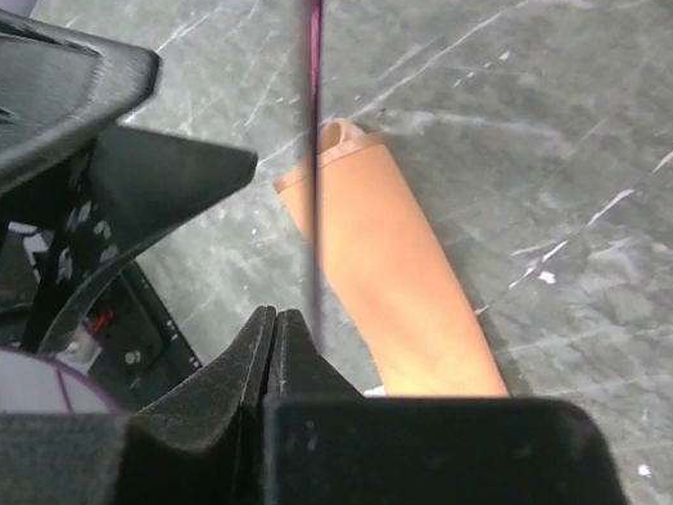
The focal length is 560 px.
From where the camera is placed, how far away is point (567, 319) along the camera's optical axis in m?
0.319

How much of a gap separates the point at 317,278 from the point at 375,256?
6.6 centimetres

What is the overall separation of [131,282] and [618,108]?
0.394 m

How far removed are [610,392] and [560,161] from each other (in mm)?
129

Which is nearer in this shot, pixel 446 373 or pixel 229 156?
pixel 229 156

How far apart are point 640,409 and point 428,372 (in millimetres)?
112

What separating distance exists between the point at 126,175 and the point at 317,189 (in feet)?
0.510

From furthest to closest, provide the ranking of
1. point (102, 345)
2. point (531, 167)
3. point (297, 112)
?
point (102, 345)
point (297, 112)
point (531, 167)

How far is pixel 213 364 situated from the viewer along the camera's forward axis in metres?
0.100

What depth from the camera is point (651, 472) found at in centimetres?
30.4

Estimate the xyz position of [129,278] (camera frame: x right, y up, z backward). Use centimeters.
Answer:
(-18.6, -2.3, -48.9)

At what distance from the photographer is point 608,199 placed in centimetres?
30.4

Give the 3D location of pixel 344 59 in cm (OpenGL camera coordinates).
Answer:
(0.5, 12.9, -37.4)

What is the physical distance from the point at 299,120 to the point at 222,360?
0.314m

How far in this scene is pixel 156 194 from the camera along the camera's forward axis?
0.696 feet

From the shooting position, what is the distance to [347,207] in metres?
0.346

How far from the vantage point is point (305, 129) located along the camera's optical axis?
15.50 inches

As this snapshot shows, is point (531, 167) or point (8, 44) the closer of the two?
point (8, 44)

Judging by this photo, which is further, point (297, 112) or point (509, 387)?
point (297, 112)

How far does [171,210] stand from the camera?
0.211 meters

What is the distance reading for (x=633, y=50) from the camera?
0.293 metres

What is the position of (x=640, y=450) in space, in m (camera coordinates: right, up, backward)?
(0.161, -0.105, -0.305)

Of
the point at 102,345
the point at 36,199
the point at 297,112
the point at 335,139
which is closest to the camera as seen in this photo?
the point at 36,199
